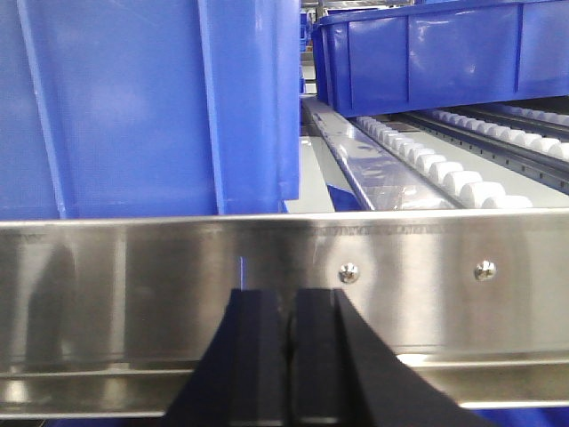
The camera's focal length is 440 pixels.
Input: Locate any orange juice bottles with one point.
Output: Orange juice bottles not visible.
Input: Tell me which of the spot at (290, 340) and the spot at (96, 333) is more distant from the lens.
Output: The spot at (96, 333).
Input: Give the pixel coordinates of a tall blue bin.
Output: (150, 108)
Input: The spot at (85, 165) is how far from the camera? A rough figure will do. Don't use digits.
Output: Nineteen centimetres.
